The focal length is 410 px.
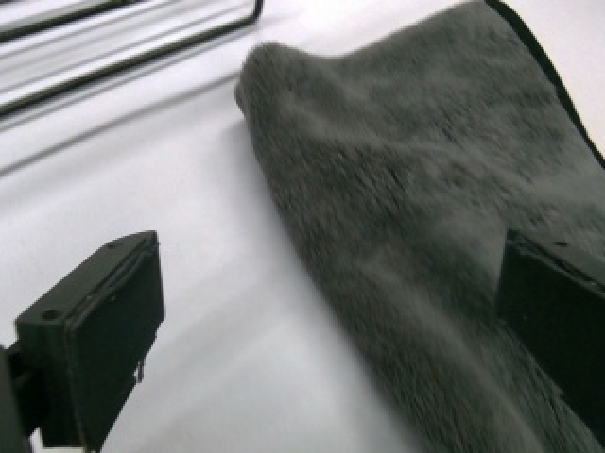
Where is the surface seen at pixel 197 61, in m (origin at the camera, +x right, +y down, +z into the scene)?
(-0.051, -0.081, 0.197)

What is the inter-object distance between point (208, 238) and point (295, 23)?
0.135 meters

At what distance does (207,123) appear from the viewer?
0.601ft

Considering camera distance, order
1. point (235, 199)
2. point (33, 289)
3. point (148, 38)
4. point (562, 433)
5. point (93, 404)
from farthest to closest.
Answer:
point (148, 38)
point (235, 199)
point (33, 289)
point (562, 433)
point (93, 404)

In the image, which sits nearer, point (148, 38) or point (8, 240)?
point (8, 240)

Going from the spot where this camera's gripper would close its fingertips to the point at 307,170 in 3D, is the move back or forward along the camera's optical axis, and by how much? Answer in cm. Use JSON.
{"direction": "forward", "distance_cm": 4.1}

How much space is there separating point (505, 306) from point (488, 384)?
1.42 inches

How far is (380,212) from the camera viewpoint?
0.493 ft

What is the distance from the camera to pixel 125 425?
129 mm

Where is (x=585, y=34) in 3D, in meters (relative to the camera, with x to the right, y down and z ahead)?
(0.180, -0.123, 0.267)

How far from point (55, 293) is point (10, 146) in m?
0.129

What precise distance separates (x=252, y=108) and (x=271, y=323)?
0.085 m

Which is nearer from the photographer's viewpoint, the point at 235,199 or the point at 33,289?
the point at 33,289

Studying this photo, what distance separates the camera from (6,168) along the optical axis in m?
0.157

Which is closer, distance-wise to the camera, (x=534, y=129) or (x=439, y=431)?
(x=439, y=431)

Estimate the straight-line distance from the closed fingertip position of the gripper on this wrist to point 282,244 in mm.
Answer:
53

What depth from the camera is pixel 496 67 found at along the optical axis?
0.650 ft

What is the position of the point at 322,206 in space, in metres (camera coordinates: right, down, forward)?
(0.007, -0.007, 0.153)

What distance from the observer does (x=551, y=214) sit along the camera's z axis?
16.1 centimetres

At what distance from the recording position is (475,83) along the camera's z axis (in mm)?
191

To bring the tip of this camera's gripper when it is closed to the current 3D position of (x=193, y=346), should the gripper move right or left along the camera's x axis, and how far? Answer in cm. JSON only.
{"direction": "left", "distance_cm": 4.4}

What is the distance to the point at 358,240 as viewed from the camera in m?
0.150

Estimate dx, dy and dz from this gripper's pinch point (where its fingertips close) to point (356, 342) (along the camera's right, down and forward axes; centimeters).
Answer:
(1.4, 3.4, 3.5)

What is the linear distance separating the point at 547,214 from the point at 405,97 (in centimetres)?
7.4

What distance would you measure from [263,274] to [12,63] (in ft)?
0.487

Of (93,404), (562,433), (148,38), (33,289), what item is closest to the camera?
(93,404)

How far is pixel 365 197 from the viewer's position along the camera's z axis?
0.151 m
